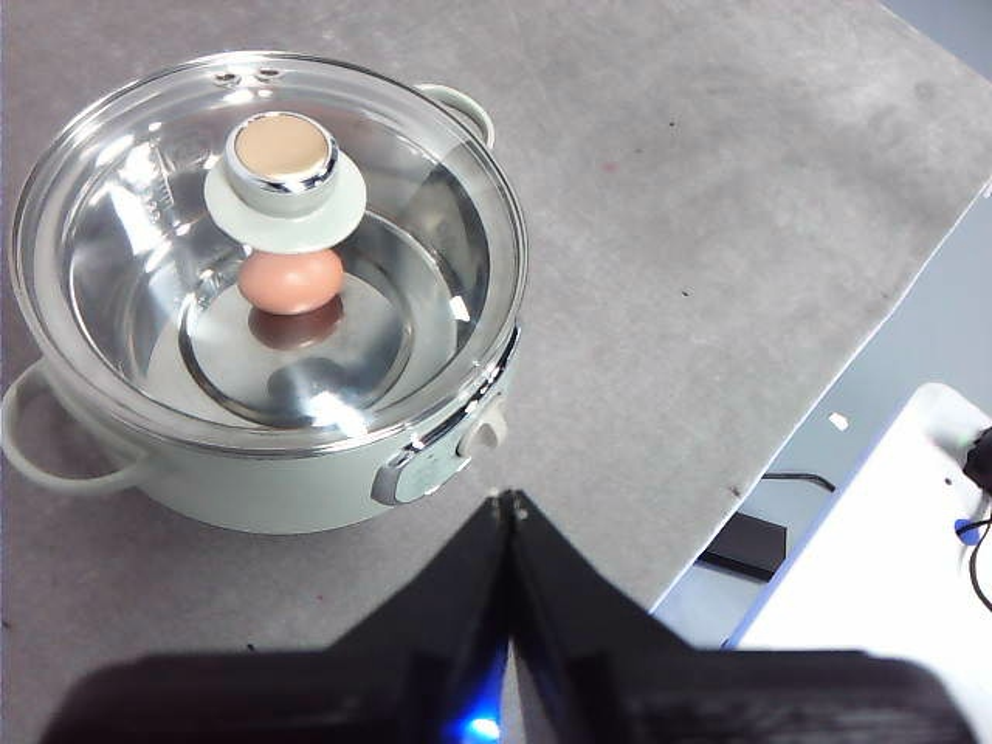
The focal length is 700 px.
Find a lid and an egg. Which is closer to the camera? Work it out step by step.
Lid: at (126, 264), depth ~ 37.0 cm
Egg: at (298, 282), depth ~ 33.5 cm
Depths: 33.5 < 37.0
Closer to the camera: egg
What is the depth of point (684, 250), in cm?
58.1
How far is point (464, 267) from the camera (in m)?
0.429
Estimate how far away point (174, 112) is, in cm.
37.6
